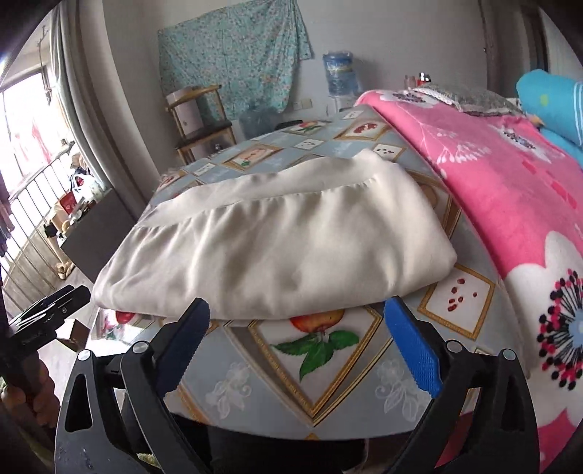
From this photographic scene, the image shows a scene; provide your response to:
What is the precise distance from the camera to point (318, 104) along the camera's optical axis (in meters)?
1.766

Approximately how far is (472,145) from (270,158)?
42.4 centimetres

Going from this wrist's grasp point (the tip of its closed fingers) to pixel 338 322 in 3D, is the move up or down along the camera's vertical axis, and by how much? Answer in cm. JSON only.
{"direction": "down", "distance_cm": 4.4}

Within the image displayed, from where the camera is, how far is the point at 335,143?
0.430 meters

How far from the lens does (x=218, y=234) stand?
290 millimetres

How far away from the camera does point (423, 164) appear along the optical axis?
0.312m

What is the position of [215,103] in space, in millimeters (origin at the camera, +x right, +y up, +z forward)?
(-737, 1248, 1682)

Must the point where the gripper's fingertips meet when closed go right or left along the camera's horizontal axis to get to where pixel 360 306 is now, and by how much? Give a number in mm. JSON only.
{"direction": "right", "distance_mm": 64}

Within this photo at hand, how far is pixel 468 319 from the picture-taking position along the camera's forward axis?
0.164 meters

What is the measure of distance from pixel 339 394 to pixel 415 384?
70mm

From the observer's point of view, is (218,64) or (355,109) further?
(218,64)

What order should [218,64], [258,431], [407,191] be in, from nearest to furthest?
[258,431] < [407,191] < [218,64]

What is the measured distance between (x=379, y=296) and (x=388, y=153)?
10.15 inches

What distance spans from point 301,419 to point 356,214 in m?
0.226

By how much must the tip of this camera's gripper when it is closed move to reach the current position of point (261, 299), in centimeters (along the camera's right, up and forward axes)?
(-3.6, -2.3, 8.9)

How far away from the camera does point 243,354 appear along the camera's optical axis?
0.205 m

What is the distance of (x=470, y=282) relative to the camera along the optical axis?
0.609ft

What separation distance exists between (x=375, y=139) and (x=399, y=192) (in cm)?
18.9

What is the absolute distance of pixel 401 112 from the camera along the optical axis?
1.498 feet

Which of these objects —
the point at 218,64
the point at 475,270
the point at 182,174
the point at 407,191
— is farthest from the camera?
the point at 218,64

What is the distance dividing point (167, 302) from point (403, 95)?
0.803 metres

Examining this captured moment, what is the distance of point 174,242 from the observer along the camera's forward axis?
1.042ft

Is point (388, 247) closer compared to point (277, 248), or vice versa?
point (388, 247)

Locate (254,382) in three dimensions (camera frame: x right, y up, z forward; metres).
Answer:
(-0.040, -0.137, 0.183)

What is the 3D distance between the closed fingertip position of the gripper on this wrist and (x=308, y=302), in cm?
8.4

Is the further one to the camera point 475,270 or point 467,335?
point 475,270

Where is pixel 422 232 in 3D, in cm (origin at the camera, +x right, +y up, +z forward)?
(13.1, 0.8, 20.7)
